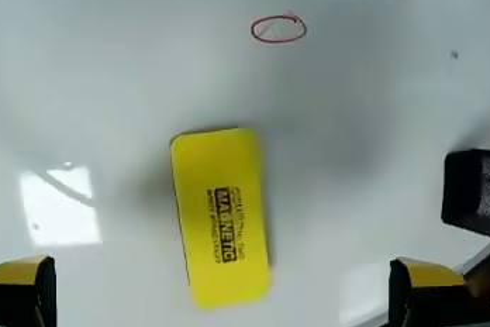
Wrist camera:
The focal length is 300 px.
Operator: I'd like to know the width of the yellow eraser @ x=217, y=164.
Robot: 0.048 m wide.
